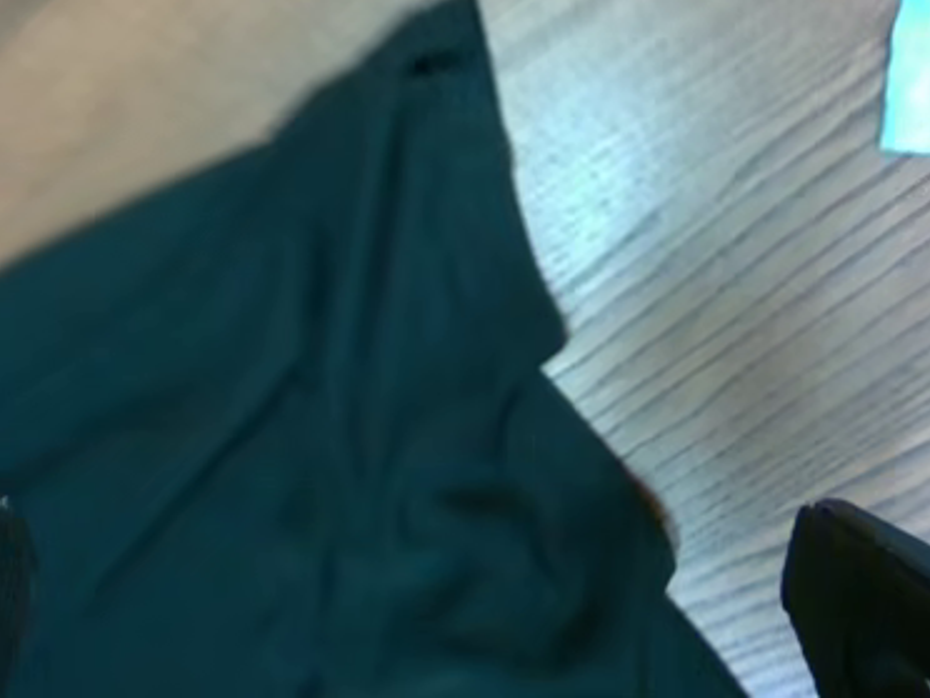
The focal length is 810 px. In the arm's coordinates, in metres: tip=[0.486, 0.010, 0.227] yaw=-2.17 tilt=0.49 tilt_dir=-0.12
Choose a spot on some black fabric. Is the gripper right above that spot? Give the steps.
Black fabric: pixel (341, 519)
Where the gripper would land: (552, 333)
Error right in the picture ≈ -0.089 m
Error up in the picture ≈ -0.083 m
Picture right, in the arm's axes = (cos(yaw), sin(yaw)) = (cos(-2.17), sin(-2.17)) = (-0.564, -0.826)
Picture up, in the arm's axes = (-sin(yaw), cos(yaw)) = (0.826, -0.564)
Move = error right × picture right + error up × picture up = -0.089 × (-0.564, -0.826) + (-0.083) × (0.826, -0.564) = (-0.018, 0.120) m
Target = tip + move = (0.486, 0.010) + (-0.018, 0.120) = (0.468, 0.130) m
Length of the move = √((-0.018)² + 0.120²) = 0.121 m
Lined up (within 0.02 m)? 0.121 ≥ 0.02, so no
